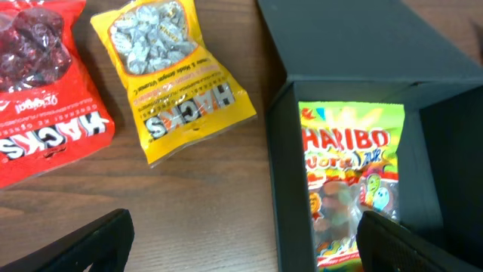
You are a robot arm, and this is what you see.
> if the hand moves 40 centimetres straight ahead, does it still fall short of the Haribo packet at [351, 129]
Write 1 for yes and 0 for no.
0
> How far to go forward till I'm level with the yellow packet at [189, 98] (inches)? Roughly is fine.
6 inches ahead.
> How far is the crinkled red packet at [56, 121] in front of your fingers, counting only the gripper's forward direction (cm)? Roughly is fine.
Roughly 12 centimetres.
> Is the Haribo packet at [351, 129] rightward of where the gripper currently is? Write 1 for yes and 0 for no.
1
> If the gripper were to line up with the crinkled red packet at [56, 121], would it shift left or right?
Left, that's it.
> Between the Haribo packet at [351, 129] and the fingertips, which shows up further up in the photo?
In the photo, the Haribo packet at [351, 129] appears further up.
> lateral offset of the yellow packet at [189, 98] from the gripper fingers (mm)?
Maybe 51 millimetres to the left.
